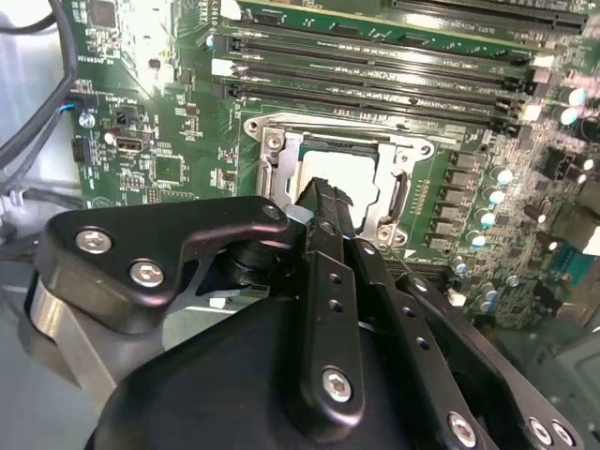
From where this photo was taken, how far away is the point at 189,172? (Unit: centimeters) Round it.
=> approximately 21cm
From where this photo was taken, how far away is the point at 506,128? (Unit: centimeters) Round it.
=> approximately 18cm
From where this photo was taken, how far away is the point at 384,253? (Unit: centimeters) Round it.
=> approximately 23cm
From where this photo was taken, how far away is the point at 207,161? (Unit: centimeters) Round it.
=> approximately 21cm
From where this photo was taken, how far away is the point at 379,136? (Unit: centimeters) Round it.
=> approximately 20cm
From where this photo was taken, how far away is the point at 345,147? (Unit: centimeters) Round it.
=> approximately 20cm
